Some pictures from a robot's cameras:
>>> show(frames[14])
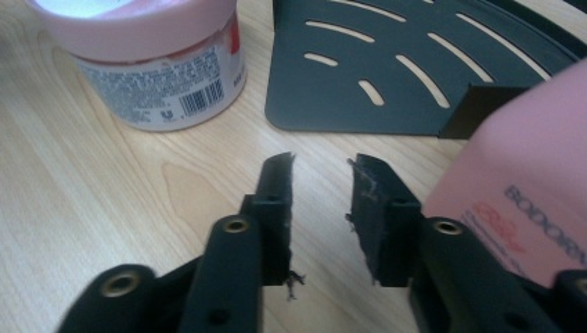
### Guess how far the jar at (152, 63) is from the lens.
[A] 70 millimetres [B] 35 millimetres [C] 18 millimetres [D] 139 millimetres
D

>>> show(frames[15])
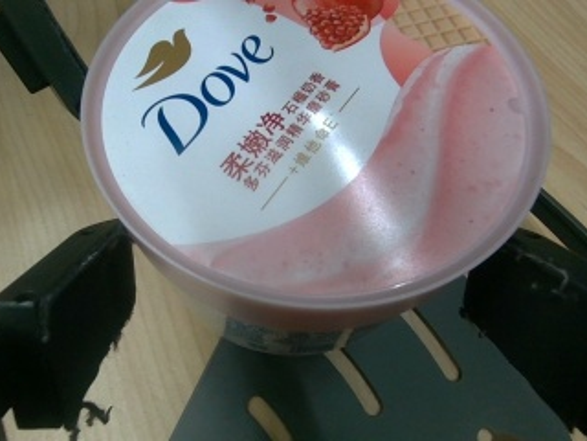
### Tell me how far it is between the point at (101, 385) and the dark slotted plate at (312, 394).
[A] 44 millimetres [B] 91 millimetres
B

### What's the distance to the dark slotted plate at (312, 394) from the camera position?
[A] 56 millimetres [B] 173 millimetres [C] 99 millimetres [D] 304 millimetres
B

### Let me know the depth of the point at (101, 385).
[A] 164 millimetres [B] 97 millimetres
A

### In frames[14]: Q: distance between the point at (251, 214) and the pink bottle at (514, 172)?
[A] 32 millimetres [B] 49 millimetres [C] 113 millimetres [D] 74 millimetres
D

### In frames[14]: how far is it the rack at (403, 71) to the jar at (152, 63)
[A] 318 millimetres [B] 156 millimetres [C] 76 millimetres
B

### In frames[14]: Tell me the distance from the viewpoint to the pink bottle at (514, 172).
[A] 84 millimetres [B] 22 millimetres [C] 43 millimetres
A

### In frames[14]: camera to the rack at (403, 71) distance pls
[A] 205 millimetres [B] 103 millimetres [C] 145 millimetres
A

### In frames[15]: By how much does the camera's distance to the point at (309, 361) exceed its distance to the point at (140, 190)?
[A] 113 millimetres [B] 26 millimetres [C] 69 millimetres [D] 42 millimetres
A

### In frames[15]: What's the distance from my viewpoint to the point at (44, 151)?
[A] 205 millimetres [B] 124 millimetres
A

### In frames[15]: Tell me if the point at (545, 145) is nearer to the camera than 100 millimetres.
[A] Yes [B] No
A

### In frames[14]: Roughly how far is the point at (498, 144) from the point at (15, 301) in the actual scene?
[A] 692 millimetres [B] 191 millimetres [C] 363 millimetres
B

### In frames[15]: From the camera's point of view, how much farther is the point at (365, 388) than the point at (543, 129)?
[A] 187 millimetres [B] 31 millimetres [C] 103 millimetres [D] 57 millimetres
C

